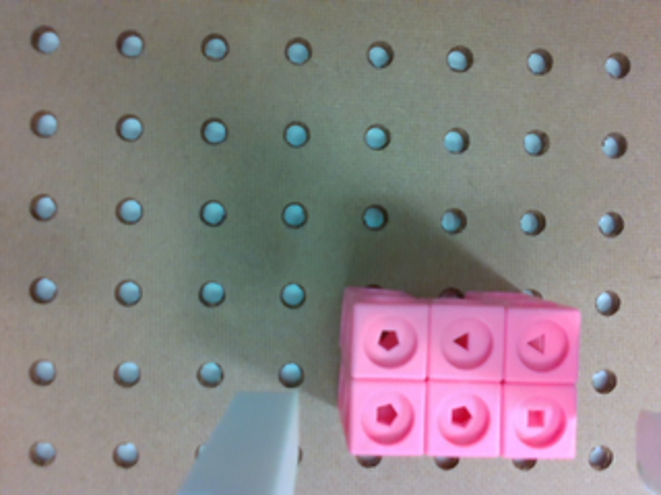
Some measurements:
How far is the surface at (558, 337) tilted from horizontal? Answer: 19°
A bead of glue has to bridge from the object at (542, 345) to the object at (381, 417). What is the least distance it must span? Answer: 0.8 inches
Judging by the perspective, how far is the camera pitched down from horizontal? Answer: 86°
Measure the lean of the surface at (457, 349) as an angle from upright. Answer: 83°
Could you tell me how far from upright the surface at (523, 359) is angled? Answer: 72°
